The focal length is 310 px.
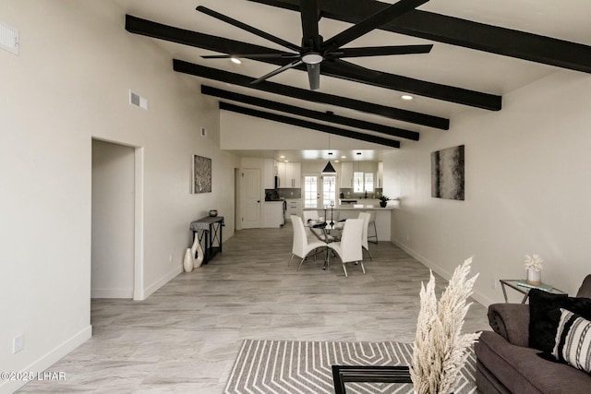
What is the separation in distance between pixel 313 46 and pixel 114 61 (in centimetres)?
242

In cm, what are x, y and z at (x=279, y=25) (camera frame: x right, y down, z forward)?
(-15, -162, 290)

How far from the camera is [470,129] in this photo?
4.11 metres

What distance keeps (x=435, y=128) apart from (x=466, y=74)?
2.01 meters

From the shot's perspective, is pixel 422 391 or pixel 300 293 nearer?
pixel 422 391

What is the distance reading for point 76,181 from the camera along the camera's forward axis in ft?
8.86

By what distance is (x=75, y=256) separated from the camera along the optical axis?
2697mm

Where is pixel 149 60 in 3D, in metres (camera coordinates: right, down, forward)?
(-1.90, -1.77, 3.99)

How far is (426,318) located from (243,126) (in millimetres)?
6759

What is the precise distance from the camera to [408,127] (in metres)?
5.93

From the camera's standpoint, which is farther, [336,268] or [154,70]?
[336,268]

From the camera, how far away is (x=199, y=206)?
5.94 m

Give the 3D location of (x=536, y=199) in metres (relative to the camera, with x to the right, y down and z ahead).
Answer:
(2.31, 0.03, 2.95)

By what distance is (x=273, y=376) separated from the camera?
2.32m

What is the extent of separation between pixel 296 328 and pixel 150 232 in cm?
232

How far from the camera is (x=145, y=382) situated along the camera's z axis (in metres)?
2.23

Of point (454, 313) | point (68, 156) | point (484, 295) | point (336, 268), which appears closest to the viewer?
point (454, 313)

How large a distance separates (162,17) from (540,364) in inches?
169

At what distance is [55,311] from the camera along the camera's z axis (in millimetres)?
2479

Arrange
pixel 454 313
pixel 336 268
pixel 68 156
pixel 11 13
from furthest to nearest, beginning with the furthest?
1. pixel 336 268
2. pixel 68 156
3. pixel 11 13
4. pixel 454 313

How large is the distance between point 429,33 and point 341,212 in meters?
5.96

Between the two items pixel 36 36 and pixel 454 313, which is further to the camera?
pixel 36 36

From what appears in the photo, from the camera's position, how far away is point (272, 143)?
7211 millimetres
